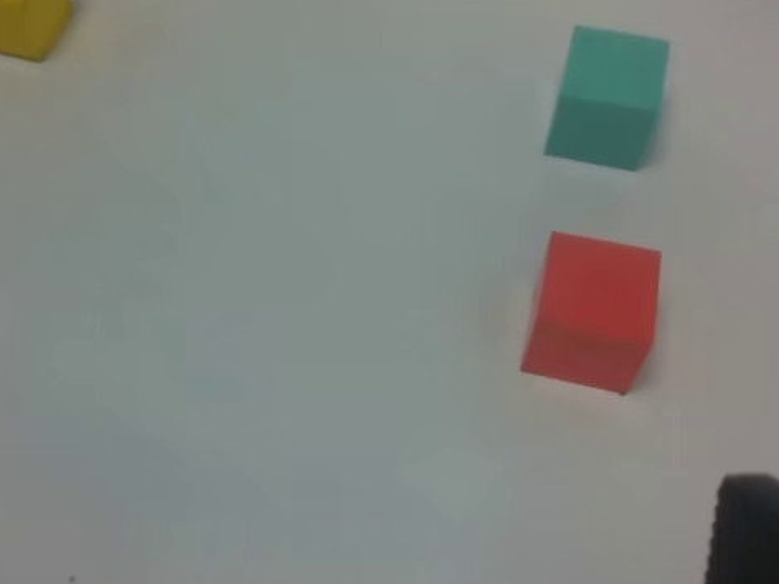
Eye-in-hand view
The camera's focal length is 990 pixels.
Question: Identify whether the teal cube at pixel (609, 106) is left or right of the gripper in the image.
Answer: For the teal cube at pixel (609, 106), it's right.

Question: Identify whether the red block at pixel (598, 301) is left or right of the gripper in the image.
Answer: For the red block at pixel (598, 301), it's right.

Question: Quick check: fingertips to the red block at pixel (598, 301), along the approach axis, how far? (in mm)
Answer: Estimated 224 millimeters.

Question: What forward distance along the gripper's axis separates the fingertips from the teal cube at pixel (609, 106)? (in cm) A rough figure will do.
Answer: 30 centimeters ahead.

